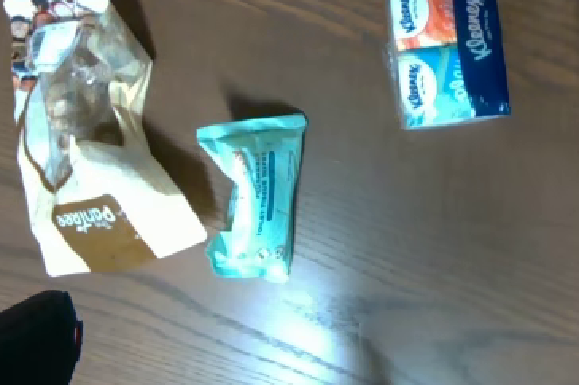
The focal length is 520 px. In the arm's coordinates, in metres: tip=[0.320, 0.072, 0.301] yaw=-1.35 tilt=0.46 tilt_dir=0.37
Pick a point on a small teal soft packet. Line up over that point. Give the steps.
Small teal soft packet: at (252, 147)
Going straight down, the gripper lands at: (347, 180)
Offset right in the picture ≈ -0.067 m
Offset up in the picture ≈ 0.026 m
Picture right, in the arm's axes = (cos(yaw), sin(yaw)) = (cos(-1.35), sin(-1.35)) = (0.219, -0.976)
Picture up, in the arm's axes = (-sin(yaw), cos(yaw)) = (0.976, 0.219)
Move = offset right × picture right + offset up × picture up = -0.067 × (0.219, -0.976) + 0.026 × (0.976, 0.219) = (0.011, 0.071) m
Target = tip + move = (0.320, 0.072) + (0.011, 0.071) = (0.331, 0.143) m
Distance to move = √(0.011² + 0.071²) = 0.072 m
Lined up before the move (within 0.02 m)? 0.072 ≥ 0.02, so no
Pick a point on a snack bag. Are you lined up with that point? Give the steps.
Snack bag: at (112, 215)
Going straight down, the gripper lands at: (347, 180)
Offset right in the picture ≈ -0.171 m
Offset up in the picture ≈ -0.026 m
Picture right, in the arm's axes = (cos(yaw), sin(yaw)) = (cos(-1.35), sin(-1.35)) = (0.219, -0.976)
Picture up, in the arm's axes = (-sin(yaw), cos(yaw)) = (0.976, 0.219)
Move = offset right × picture right + offset up × picture up = -0.171 × (0.219, -0.976) + (-0.026) × (0.976, 0.219) = (-0.063, 0.161) m
Target = tip + move = (0.320, 0.072) + (-0.063, 0.161) = (0.257, 0.233) m
Distance to move = √((-0.063)² + 0.161²) = 0.173 m
Lined up (within 0.02 m)? 0.173 ≥ 0.02, so no
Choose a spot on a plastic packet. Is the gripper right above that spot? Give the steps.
Plastic packet: at (447, 61)
Going straight down, the gripper lands at: (347, 180)
Offset right in the picture ≈ 0.066 m
Offset up in the picture ≈ 0.086 m
Picture right, in the arm's axes = (cos(yaw), sin(yaw)) = (cos(-1.35), sin(-1.35)) = (0.219, -0.976)
Picture up, in the arm's axes = (-sin(yaw), cos(yaw)) = (0.976, 0.219)
Move = offset right × picture right + offset up × picture up = 0.066 × (0.219, -0.976) + 0.086 × (0.976, 0.219) = (0.098, -0.046) m
Target = tip + move = (0.320, 0.072) + (0.098, -0.046) = (0.418, 0.026) m
Distance to move = √(0.098² + (-0.046)²) = 0.108 m
Lined up (within 0.02 m)? 0.108 ≥ 0.02, so no
